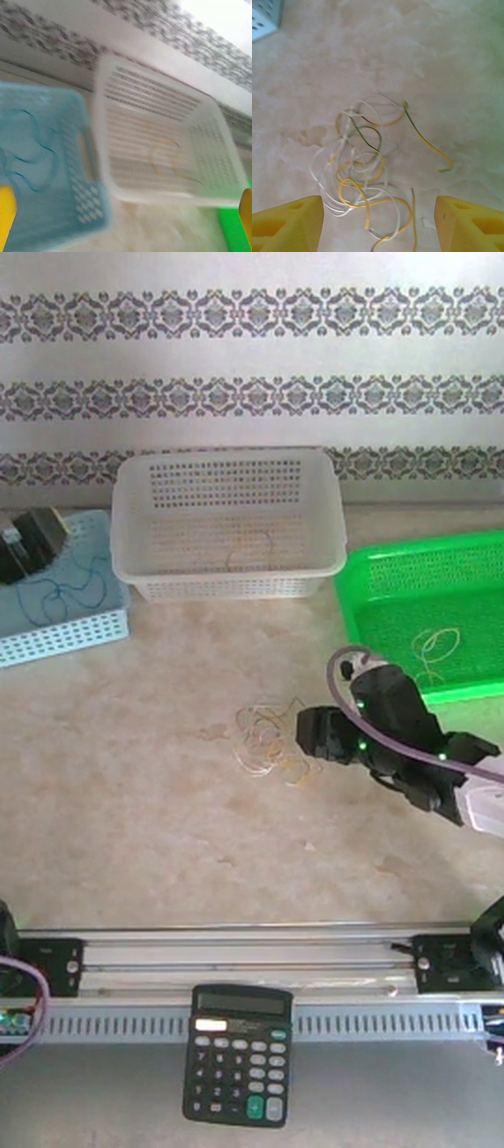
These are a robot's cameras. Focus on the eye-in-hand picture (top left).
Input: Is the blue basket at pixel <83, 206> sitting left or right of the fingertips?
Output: Left.
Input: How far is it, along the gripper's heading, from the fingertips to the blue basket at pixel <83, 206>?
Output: 164 mm.
